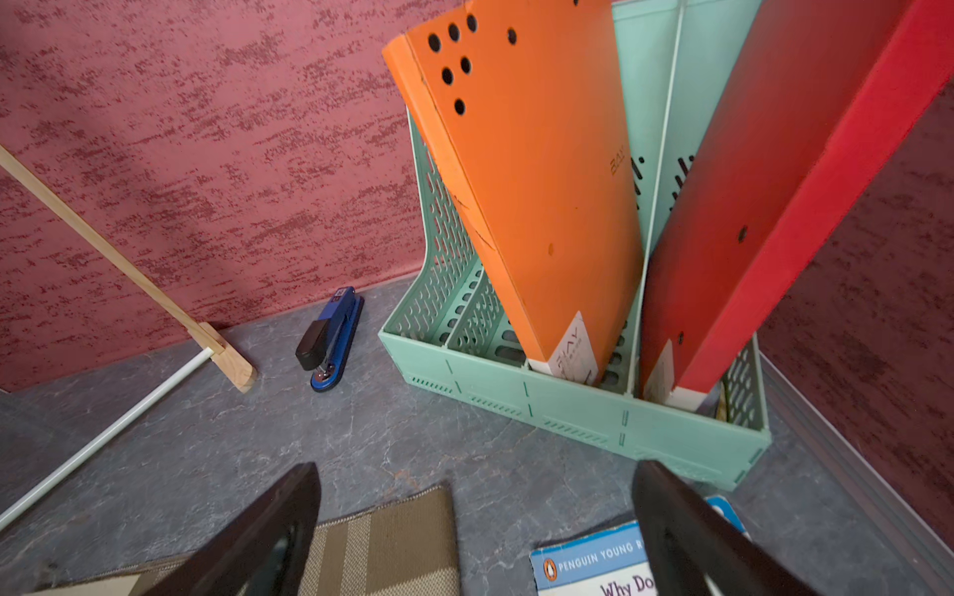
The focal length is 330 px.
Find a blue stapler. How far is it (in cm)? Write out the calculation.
Pixel: (323, 350)
Edge pixels: (311, 387), (342, 287)
Size in the image = sqrt((342 - 311)**2 + (387 - 287)**2) = 105 px
True size ~ 13.9 cm
Distance = focal length * true size / size in the image = 330 * 13.9 / 105 = 43.7 cm
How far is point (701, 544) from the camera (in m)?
0.07
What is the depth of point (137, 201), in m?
0.46
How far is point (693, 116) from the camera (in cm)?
31.0
